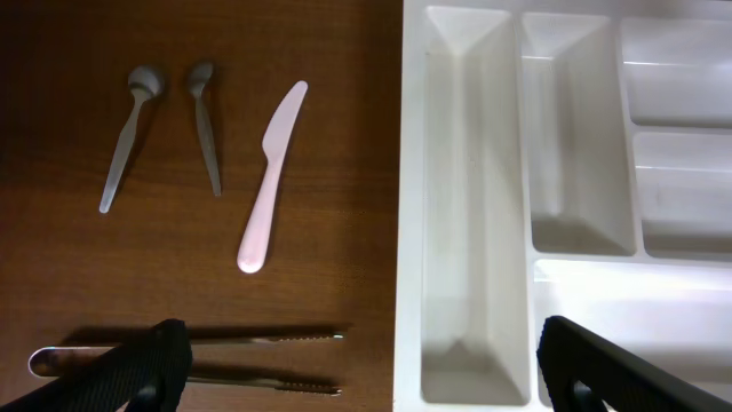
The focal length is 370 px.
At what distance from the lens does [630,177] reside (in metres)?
0.273

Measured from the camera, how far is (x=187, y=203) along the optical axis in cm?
31.0

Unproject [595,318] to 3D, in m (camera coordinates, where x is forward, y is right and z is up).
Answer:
(0.297, 0.185, -0.090)

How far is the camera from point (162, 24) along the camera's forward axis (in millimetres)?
346

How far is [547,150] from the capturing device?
0.327m

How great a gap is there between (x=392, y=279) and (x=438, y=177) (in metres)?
0.095

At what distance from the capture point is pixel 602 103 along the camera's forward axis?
30.4 cm

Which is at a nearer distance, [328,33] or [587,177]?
[587,177]

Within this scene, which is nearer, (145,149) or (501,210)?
(501,210)

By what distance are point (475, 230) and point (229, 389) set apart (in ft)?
0.756

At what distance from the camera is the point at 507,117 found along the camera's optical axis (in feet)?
0.981

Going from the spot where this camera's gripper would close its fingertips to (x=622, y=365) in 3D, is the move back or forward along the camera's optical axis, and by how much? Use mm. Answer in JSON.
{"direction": "back", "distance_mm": 28}

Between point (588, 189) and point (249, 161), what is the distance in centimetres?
28.9

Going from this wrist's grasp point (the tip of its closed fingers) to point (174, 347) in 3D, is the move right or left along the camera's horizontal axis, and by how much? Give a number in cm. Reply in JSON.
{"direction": "left", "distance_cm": 4.5}

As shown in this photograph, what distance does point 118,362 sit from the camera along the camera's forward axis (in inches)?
2.75

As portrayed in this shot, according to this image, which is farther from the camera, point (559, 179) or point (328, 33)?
point (328, 33)

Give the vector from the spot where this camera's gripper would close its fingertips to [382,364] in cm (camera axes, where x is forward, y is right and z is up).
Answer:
(19.2, 1.4, -8.8)

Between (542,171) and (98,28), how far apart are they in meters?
0.427

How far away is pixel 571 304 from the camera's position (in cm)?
29.8

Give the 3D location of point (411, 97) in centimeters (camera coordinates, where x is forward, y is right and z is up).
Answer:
(28.2, 3.4, 8.3)

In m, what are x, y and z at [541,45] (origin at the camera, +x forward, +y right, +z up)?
(0.330, 0.157, 0.145)

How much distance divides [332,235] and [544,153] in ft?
0.654

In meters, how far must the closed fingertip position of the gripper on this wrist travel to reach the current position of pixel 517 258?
0.203

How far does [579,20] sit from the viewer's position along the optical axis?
30.5 cm

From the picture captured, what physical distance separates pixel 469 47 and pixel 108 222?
346mm
